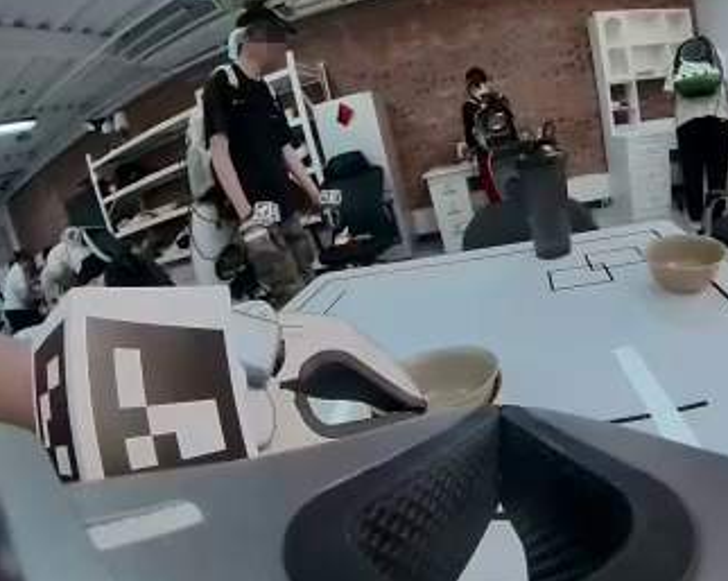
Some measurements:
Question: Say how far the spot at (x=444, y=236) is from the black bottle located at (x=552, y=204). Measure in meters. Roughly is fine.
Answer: Roughly 2.51 meters.

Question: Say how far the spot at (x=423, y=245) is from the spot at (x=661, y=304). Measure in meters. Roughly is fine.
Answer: Roughly 3.09 meters.

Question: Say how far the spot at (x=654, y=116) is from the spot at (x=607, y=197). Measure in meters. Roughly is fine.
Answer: Roughly 0.95 meters.

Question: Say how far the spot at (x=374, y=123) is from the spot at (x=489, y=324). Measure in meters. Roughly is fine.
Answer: Roughly 2.56 meters.

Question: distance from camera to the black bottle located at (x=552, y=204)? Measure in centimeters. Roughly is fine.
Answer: That's 47 centimeters.

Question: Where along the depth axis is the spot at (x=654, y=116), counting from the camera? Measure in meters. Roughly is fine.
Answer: That's 2.04 meters.

